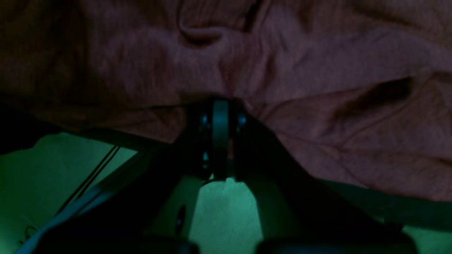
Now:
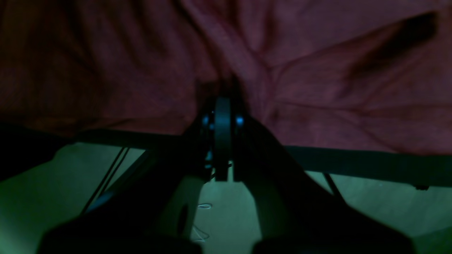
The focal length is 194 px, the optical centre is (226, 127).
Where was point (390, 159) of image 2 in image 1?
[362, 193]
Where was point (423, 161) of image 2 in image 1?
[391, 199]
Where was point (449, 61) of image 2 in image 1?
[415, 118]
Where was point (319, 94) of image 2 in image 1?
[307, 129]
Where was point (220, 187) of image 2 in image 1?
[203, 200]
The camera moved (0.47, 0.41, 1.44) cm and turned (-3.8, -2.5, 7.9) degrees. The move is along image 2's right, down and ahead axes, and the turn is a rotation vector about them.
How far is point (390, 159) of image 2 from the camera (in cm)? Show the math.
Match in image 1: (362, 193)
Lens distortion: small
With the camera's turn undone = (362, 193) rotated by (3.8, 2.5, -7.9) degrees = (380, 161)
Parallax in x = 380 - 390 = -10 px
Pixels from centre = 380 - 226 = 154 px
Depth = (focal length * move right - pixels from centre * move ahead) / parallax = (194 * 0.47 - 154 * 1.44) / (-10) = (91.18 - 221.76) / (-10) = -130.58 / (-10) = 13.1 cm
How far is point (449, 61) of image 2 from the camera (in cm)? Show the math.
Match in image 1: (415, 118)
Lens distortion: too large to triangulate
Estimated depth ~ 9.5 cm
